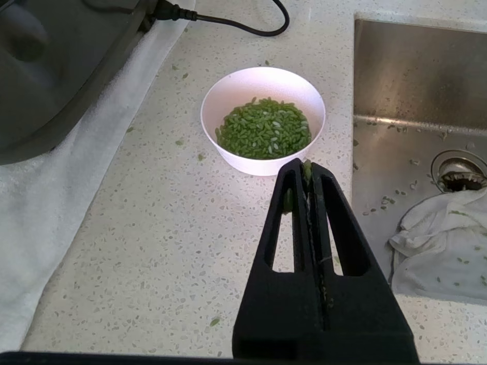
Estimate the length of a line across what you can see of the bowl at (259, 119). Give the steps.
Actual size ≈ 12.3 cm
Edges: (217, 148), (312, 85)
Apparent size = √((312 - 217)² + (148 - 85)²) = 114 px
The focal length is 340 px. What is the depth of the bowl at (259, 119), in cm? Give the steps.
Distance from the camera = focal length · actual size / apparent size = 340 · 12.3 / 114 = 36.7 cm
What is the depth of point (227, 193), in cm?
34.8
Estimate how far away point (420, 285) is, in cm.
46.9
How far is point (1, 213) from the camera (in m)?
0.327
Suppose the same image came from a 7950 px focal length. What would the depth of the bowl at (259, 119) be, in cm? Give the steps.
Distance from the camera = focal length · actual size / apparent size = 7950 · 12.3 / 114 = 857.8 cm
